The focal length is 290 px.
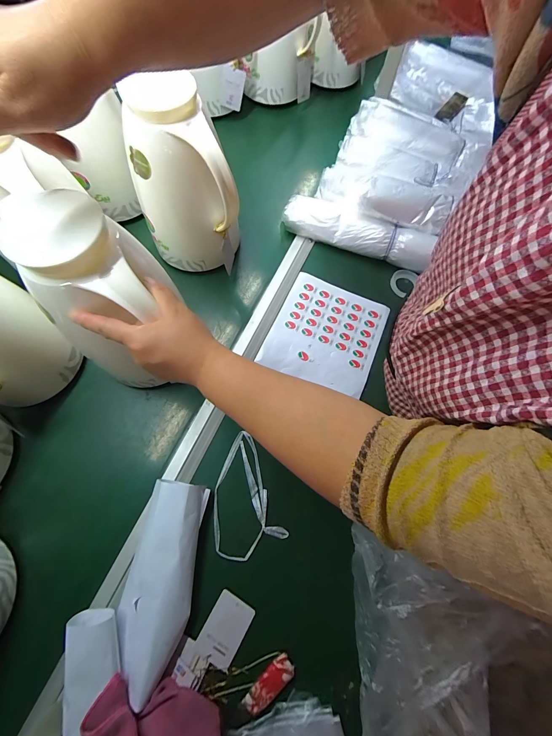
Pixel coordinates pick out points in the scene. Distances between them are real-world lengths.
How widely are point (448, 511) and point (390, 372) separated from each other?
284 mm

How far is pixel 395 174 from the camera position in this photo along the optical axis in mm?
541

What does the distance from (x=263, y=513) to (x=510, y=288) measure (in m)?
0.390

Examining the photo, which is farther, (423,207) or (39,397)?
(423,207)

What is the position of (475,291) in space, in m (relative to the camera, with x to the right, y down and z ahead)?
(0.131, -0.050, 0.188)

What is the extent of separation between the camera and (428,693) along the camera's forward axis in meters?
0.272

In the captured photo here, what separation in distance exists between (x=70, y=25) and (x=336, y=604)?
23.56 inches

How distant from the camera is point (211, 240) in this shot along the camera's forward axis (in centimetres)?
49.0

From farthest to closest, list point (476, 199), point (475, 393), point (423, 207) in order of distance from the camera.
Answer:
1. point (423, 207)
2. point (476, 199)
3. point (475, 393)

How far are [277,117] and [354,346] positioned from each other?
0.651 metres

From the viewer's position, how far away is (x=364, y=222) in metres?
0.543

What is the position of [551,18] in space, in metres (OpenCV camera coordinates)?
(0.153, -0.194, 0.160)

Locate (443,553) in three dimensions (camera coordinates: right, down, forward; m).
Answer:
(0.110, 0.123, 0.190)

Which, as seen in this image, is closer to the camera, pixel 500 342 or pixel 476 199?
pixel 500 342

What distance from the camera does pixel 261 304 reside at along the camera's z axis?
0.527m

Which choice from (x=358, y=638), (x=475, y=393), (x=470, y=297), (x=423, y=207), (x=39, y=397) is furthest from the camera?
(x=423, y=207)

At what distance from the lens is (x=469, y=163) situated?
22.33 inches

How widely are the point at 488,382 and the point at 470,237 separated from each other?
128mm

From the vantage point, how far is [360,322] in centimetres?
53.6

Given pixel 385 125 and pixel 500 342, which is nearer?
pixel 500 342

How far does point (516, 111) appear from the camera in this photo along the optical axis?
0.217 m

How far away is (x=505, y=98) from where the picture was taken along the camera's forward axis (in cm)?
21.3

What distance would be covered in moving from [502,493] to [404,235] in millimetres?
507
